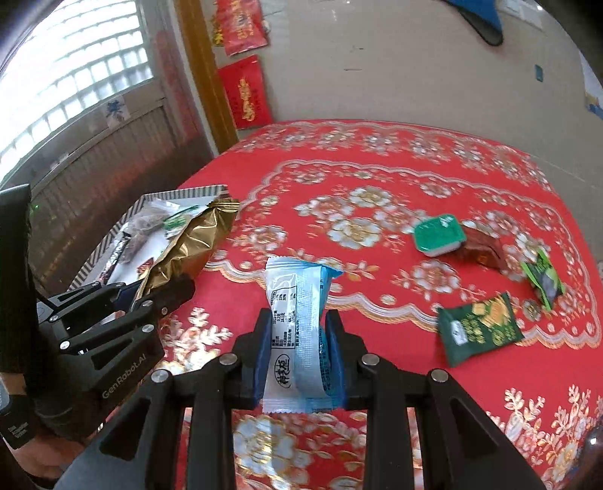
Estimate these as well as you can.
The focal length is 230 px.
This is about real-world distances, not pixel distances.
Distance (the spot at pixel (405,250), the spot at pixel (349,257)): 60 mm
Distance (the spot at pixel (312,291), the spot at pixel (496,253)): 214 mm
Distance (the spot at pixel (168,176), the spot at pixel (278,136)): 360 mm
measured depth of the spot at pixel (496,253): 178 mm
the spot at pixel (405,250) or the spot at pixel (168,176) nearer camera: The spot at pixel (405,250)
